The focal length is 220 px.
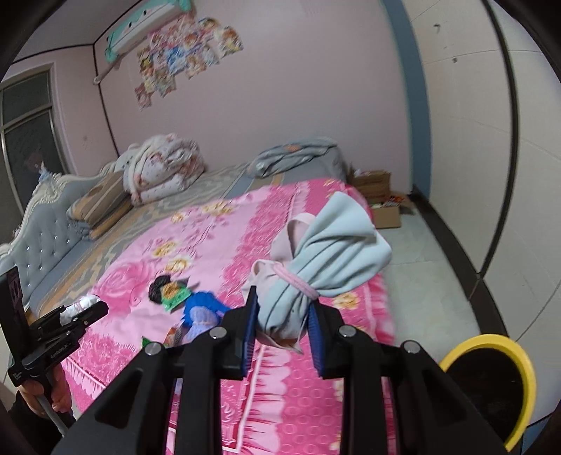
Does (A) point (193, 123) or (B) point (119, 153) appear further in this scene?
(B) point (119, 153)

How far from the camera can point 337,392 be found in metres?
0.23

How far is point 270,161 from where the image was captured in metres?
1.20

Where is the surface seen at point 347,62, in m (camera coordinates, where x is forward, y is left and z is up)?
(1.133, -0.493, 1.300)

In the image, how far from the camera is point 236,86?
4.592 feet

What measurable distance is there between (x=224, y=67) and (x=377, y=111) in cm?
126.6

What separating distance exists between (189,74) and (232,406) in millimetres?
2134

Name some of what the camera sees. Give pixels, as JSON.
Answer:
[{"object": "yellow-rimmed black bin", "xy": [491, 385]}, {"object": "blue packet", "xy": [203, 306]}]

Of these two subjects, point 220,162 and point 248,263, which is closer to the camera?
point 248,263

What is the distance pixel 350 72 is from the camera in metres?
1.18

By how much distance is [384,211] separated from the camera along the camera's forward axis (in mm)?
1394

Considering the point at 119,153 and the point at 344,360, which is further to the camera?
the point at 119,153

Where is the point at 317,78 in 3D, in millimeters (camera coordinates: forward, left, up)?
(1267, -271, 1192)

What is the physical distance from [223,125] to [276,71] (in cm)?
64.8

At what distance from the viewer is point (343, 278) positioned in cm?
9.2

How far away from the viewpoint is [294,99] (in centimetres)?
140.7

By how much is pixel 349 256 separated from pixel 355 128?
1687 mm

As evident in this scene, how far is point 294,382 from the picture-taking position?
0.25 metres
